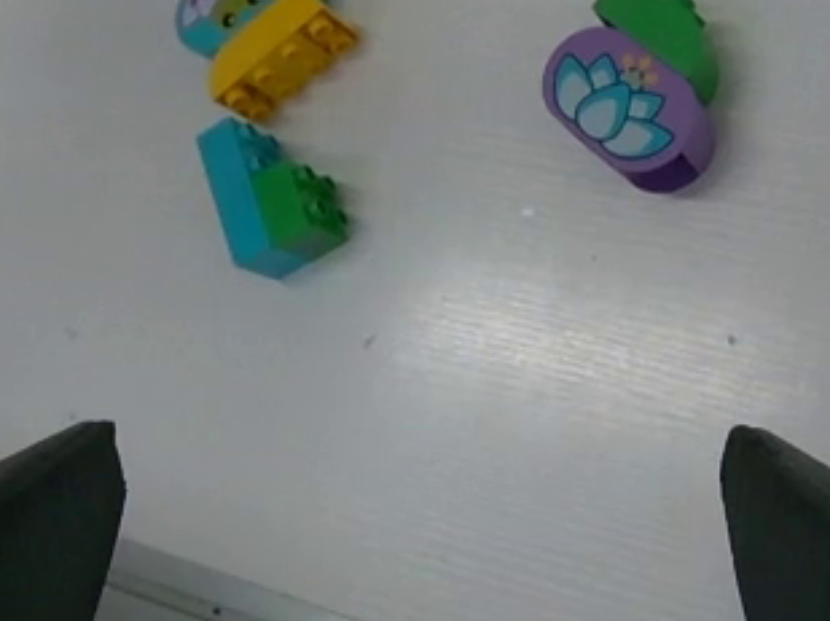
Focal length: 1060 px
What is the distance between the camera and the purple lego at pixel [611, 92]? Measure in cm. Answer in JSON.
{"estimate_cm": 37.0}
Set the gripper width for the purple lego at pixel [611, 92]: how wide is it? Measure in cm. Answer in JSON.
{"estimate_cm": 3.7}
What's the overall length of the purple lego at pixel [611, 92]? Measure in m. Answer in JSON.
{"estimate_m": 0.067}
